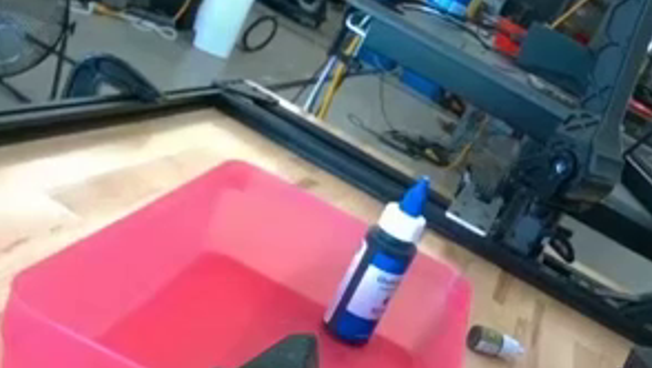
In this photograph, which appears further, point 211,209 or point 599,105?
point 599,105

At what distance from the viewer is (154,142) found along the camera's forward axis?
1.927 feet

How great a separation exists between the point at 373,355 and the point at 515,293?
0.230 metres

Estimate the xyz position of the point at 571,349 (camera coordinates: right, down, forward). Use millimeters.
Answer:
(203, 137, 569)

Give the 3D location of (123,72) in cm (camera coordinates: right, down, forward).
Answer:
(-17.0, -9.4, 64.5)

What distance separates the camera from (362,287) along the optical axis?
17.06 inches

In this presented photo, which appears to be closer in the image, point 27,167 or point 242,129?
point 27,167

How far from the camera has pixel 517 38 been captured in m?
1.271

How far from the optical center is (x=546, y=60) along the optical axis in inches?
44.68

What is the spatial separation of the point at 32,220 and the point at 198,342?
0.122 metres

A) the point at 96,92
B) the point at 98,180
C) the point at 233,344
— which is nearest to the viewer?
the point at 233,344

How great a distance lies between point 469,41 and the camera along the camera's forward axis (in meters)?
1.095

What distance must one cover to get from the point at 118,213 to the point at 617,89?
45.0 cm

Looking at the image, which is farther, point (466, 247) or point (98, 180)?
point (466, 247)

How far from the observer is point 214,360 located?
1.275 ft

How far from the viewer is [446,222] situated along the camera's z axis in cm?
70.3

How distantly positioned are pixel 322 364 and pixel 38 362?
182mm

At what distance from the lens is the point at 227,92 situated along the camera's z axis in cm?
74.9

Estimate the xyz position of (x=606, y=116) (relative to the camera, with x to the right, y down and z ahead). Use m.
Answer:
(0.261, -0.063, 0.651)

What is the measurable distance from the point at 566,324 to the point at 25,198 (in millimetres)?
434

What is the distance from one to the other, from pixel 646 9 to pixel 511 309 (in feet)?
0.996

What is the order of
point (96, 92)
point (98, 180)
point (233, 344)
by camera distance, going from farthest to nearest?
1. point (96, 92)
2. point (98, 180)
3. point (233, 344)

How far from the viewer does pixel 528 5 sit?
2.866m
